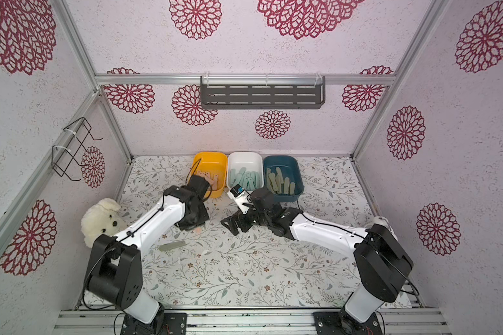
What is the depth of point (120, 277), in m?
0.438
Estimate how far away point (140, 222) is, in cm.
51.7
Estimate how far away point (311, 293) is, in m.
0.821
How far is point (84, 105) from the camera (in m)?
0.901
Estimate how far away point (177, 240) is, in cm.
94.2
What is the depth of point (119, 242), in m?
0.461
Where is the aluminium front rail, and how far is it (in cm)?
(113, 323), 70.9 cm
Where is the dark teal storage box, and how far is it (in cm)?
(290, 165), 116.3 cm
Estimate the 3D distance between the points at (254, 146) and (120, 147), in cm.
67.3
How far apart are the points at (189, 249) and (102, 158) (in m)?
0.551
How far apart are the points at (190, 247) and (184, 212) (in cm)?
36.2
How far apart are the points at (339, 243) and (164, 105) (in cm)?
88.7
